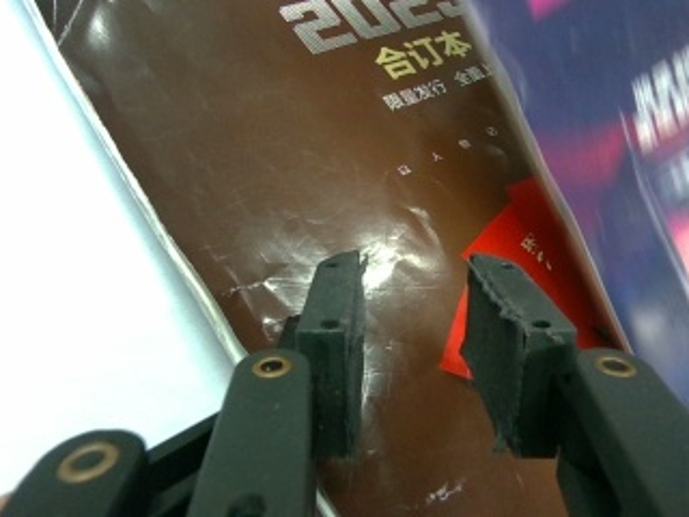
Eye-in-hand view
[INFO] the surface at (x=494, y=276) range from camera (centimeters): 8.7
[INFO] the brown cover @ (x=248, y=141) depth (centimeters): 13.0
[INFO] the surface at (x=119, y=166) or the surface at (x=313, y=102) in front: surface at (x=119, y=166)
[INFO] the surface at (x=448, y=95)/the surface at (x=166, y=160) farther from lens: surface at (x=448, y=95)
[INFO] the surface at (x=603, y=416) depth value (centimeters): 5.7
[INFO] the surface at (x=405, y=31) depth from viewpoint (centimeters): 16.5
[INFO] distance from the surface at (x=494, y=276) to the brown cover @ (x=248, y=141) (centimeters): 7.8
